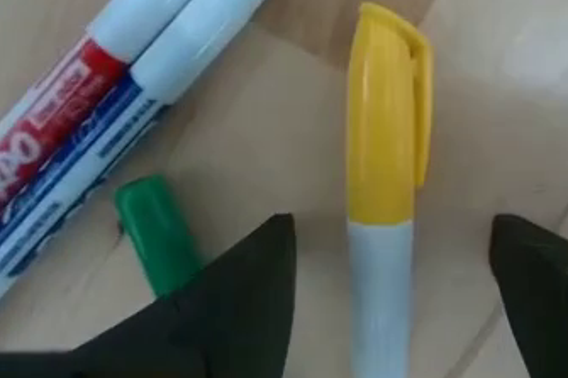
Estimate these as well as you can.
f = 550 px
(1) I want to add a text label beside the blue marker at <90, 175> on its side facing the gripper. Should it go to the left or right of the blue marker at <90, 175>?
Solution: Right.
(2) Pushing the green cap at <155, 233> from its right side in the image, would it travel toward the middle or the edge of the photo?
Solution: The edge.
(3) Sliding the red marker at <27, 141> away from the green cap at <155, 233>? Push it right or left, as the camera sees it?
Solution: Left.
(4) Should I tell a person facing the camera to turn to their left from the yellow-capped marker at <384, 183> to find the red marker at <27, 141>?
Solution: No.
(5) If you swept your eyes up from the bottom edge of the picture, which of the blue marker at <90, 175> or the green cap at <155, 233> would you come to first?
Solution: The green cap.
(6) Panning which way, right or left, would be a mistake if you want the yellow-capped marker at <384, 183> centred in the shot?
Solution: Left.
